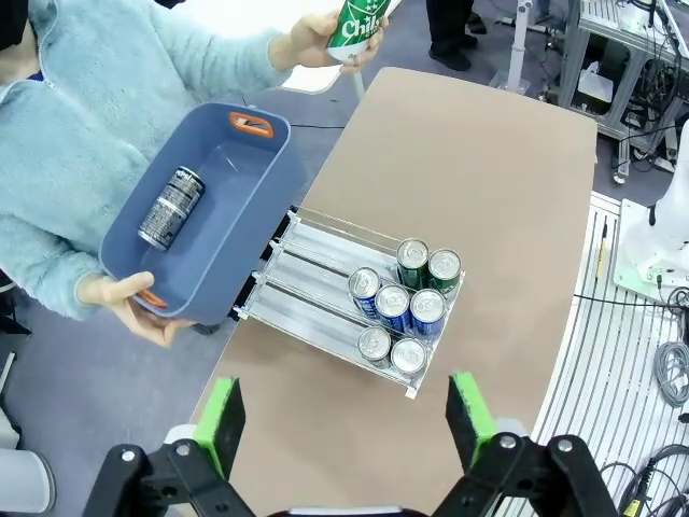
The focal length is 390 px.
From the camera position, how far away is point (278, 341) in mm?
726

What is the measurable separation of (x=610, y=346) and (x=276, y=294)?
74.5 cm

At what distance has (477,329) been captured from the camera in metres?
0.67

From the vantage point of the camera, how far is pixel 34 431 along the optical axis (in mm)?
1657

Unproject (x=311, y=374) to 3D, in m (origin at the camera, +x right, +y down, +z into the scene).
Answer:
(-0.065, 0.208, 0.691)

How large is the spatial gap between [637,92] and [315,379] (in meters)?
2.10

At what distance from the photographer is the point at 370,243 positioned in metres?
0.77

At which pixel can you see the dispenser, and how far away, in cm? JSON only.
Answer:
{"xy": [312, 307], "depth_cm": 73.5}

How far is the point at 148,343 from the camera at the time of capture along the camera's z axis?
1.78 meters

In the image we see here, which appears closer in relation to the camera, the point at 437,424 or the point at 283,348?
the point at 437,424

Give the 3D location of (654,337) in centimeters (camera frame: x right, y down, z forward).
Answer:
(71.9, 18.0, 69.2)

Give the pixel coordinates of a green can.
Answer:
(359, 27)

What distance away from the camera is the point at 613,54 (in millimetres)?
1569

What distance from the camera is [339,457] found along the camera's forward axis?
0.62 m

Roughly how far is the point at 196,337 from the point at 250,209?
4.770 ft

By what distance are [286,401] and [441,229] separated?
0.45 meters

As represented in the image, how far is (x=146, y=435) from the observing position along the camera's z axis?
62.01 inches

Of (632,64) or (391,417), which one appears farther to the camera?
(632,64)

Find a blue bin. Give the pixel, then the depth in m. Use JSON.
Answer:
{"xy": [233, 243], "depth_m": 0.497}

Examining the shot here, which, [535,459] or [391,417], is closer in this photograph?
[535,459]
